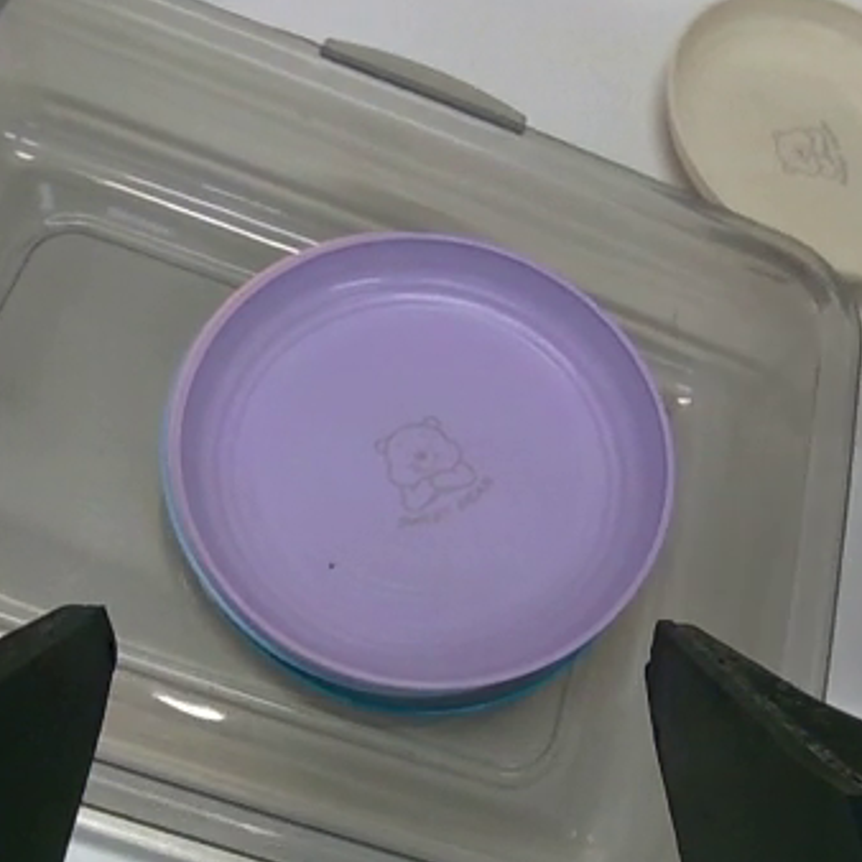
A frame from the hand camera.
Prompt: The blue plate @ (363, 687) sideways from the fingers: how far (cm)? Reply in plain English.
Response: The left-right offset of the blue plate with respect to the end effector is 1.3 cm left.

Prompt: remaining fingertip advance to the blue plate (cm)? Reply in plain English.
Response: Depth-wise, along the approach, the blue plate lies in front of the fingers by 10.6 cm.

